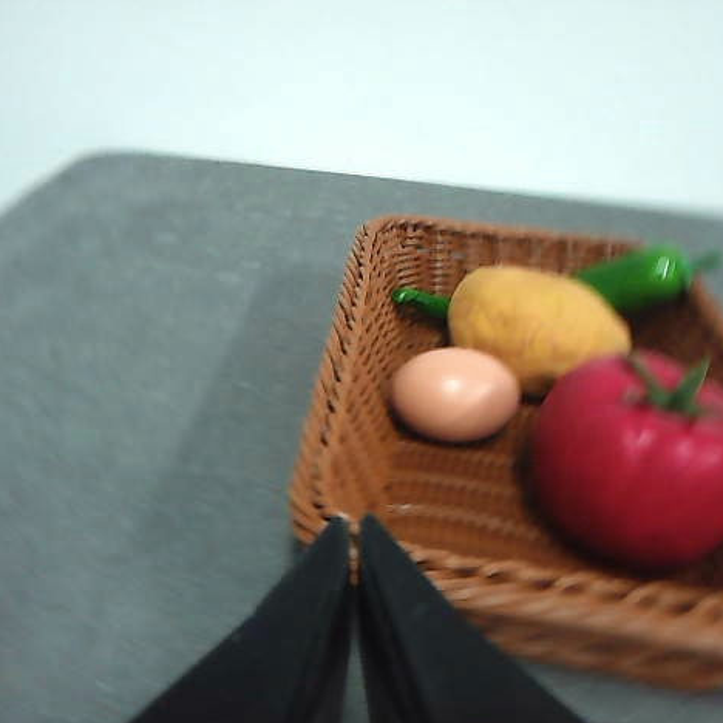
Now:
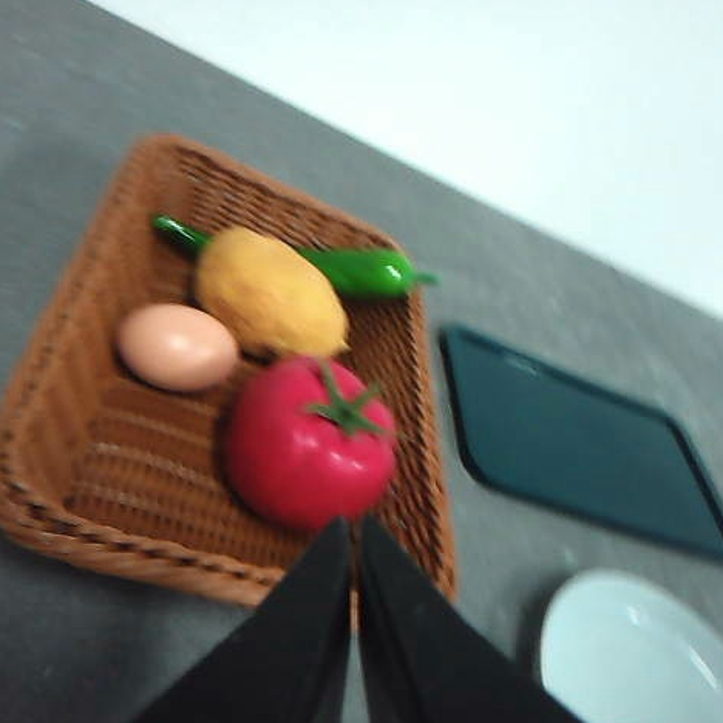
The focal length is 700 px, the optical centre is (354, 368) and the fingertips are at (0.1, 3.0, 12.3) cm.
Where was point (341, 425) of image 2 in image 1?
[678, 409]
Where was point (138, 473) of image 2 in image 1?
[447, 530]
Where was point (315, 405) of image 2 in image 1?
[638, 396]
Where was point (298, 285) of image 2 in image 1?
[562, 298]
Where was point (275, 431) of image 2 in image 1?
[598, 434]
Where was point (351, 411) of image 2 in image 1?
[682, 398]
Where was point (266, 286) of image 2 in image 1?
[527, 309]
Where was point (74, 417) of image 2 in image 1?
[370, 477]
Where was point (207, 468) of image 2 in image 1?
[520, 516]
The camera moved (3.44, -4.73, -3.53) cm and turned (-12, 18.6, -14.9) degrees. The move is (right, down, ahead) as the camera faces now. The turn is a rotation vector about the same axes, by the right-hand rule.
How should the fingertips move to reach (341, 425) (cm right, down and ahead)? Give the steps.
In image 1: (678, 409)
Lens distortion: small
With the camera's turn undone = (678, 409) rotated by (12, -18.6, 14.9) degrees = (431, 312)
Disparity in y = 312 - 425 = -113 px
Pixels from centre = 312 - 368 = -56 px
Depth = (focal length * move down - pixels from centre * move ahead) / disparity = (700 * (-4.73) - (-56) * (-3.53)) / (-113) = (-3311 - 197.68) / (-113) = -3508.68 / (-113) = 31.1 cm
Right of the camera = (x - centre x) * depth / focal length = (341 - 354) * 31.1 / 700 = -0.6 cm
Down from the camera = (y - centre y) * depth / focal length = (425 - 368) * 31.1 / 700 = 2.5 cm
Offset = (right, down, depth) - fingertips = (-0.6, 2.5, 31.1) - (0.1, 3.0, 12.3) = (-0.7, -0.5, 18.8) cm
Is that point where the fingertips would close? no
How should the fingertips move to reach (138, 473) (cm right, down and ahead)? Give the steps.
In image 1: (447, 530)
Lens distortion: small
With the camera's turn undone = (447, 530) rotated by (12, -18.6, 14.9) degrees = (194, 371)
Disparity in y = 371 - 473 = -102 px
Pixels from centre = 371 - 368 = 3 px
Depth = (focal length * move down - pixels from centre * move ahead) / disparity = (700 * (-4.73) - 3 * (-3.53)) / (-102) = (-3311 - (-10.59)) / (-102) = -3300.41 / (-102) = 32.4 cm
Right of the camera = (x - centre x) * depth / focal length = (138 - 354) * 32.4 / 700 = -10.0 cm
Down from the camera = (y - centre y) * depth / focal length = (473 - 368) * 32.4 / 700 = 4.9 cm
Offset = (right, down, depth) - fingertips = (-10.0, 4.9, 32.4) - (0.1, 3.0, 12.3) = (-10.1, 1.9, 20.1) cm
Is that point where the fingertips would close? no
